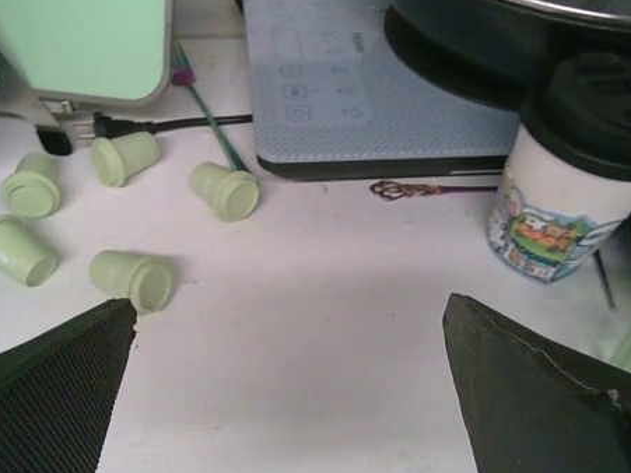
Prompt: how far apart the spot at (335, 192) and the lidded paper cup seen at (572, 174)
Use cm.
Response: 16.6 cm

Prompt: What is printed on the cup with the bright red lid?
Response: The cup's lid is black, not red.

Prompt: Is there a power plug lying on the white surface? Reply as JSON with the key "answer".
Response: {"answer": "yes"}

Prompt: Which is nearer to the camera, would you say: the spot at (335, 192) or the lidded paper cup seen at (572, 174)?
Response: the lidded paper cup seen at (572, 174)

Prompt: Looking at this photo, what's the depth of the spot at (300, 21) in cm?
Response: 47.0 cm

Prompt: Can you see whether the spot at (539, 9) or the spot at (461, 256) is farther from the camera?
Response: the spot at (461, 256)

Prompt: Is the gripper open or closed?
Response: The gripper is open, with a wide gap between its two fingers.

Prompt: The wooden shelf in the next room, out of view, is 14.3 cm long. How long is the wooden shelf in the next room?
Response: The wooden shelf in the next room is 14.3 cm long.

